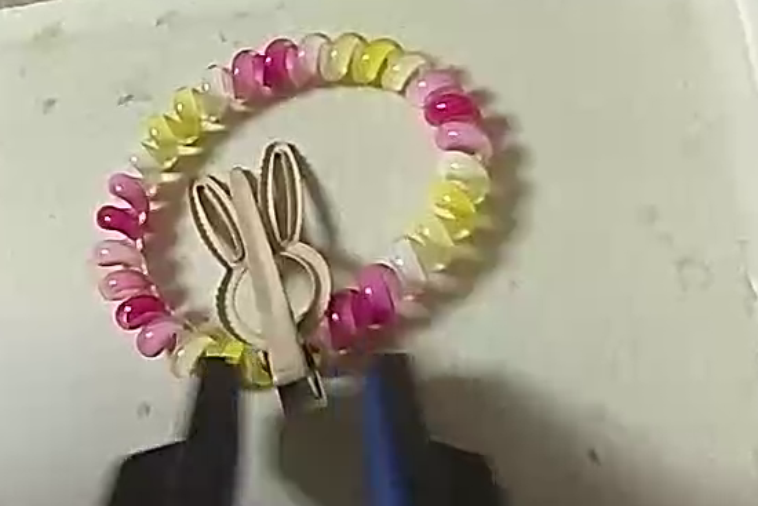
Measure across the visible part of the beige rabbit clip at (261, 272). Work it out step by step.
Physical span ≈ 1.9 cm
Edges: (221, 282), (323, 258)
Apparent span = √((323 - 221)² + (282 - 258)²) = 105 px
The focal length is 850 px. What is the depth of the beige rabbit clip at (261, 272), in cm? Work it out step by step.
Distance from the camera = focal length × physical span / apparent span = 850 × 1.9 / 105 = 15.4 cm
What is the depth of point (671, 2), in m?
0.15
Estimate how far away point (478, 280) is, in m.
0.14
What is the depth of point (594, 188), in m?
0.14
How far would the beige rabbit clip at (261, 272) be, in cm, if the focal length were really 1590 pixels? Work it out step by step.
Distance from the camera = focal length × physical span / apparent span = 1590 × 1.9 / 105 = 28.8 cm
